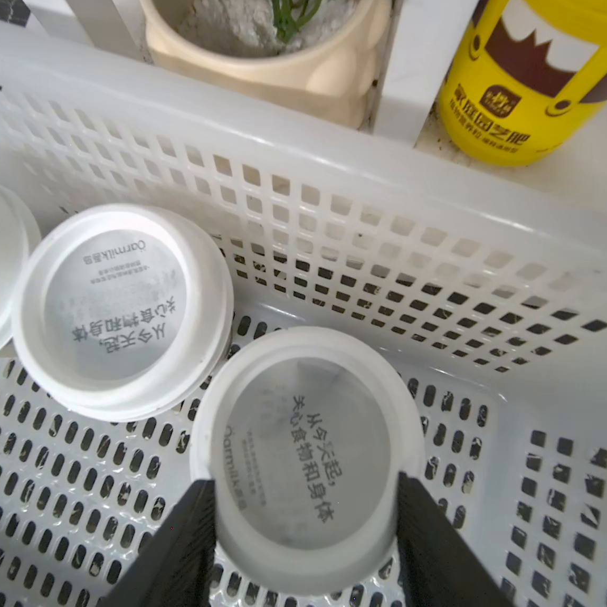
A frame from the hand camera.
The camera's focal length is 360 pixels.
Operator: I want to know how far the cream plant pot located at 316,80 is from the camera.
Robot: The camera is 12.8 centimeters from the cream plant pot located at 316,80.
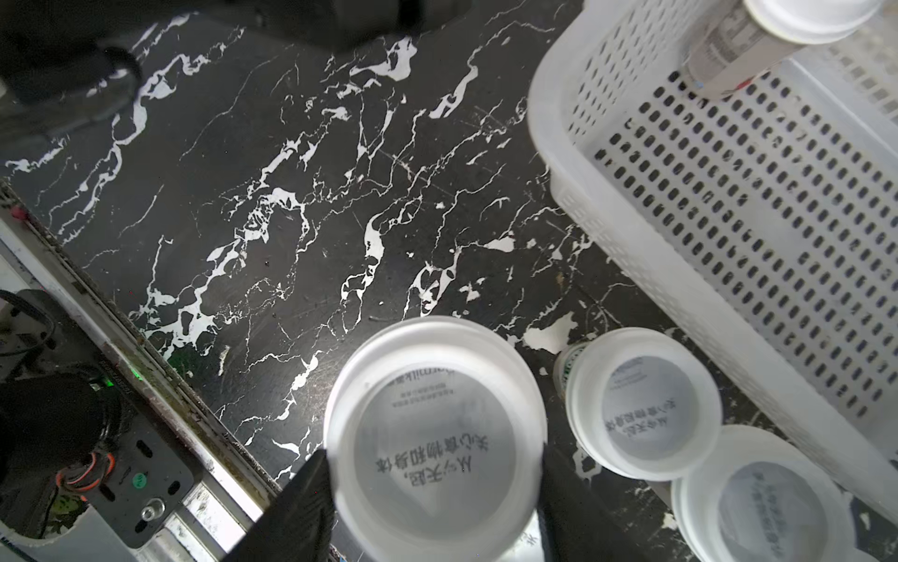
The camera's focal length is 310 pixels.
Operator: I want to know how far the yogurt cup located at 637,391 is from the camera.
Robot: The camera is 16.6 centimeters from the yogurt cup located at 637,391.
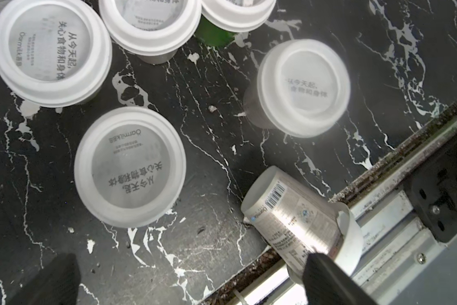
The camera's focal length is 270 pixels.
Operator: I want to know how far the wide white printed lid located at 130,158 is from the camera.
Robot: The camera is 17.7 centimeters from the wide white printed lid located at 130,158.
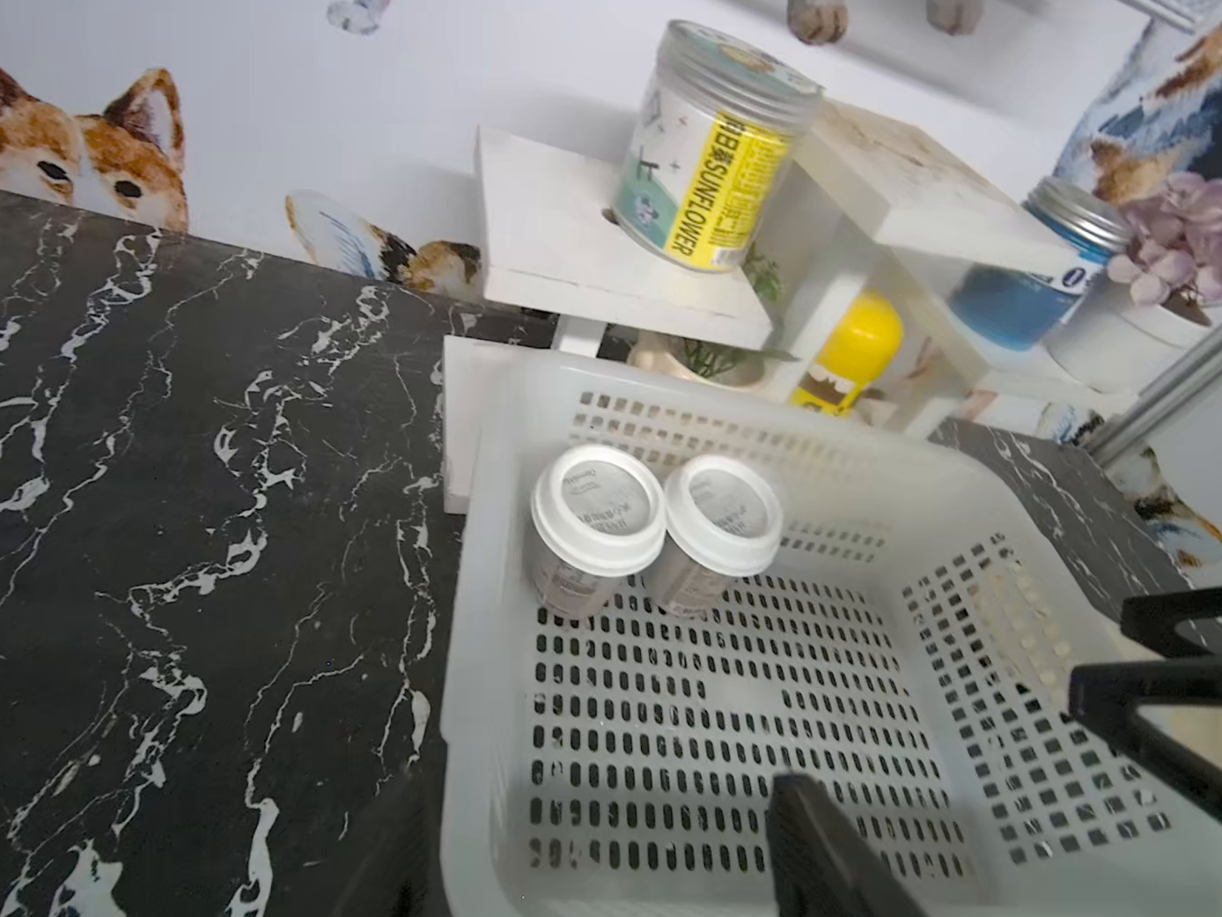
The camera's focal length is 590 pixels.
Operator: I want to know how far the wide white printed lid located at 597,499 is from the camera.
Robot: The camera is 30.8 centimeters from the wide white printed lid located at 597,499.
